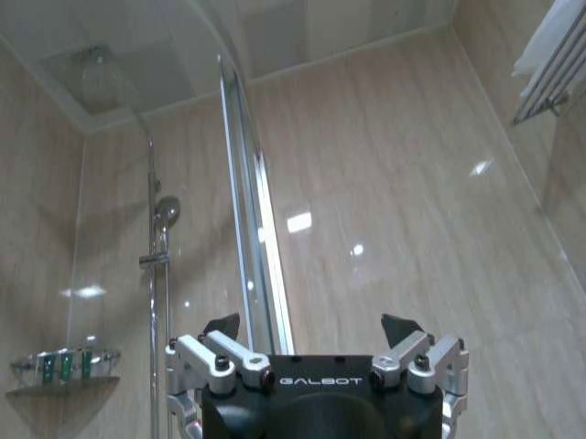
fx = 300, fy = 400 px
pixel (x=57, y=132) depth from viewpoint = 1.28 m
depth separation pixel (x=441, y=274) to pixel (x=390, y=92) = 0.29 m
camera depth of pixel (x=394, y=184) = 1.24 m
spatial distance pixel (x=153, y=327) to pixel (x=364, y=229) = 0.86 m
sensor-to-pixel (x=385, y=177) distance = 1.25 m
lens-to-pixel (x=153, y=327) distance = 1.11 m
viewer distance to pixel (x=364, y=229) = 1.19 m
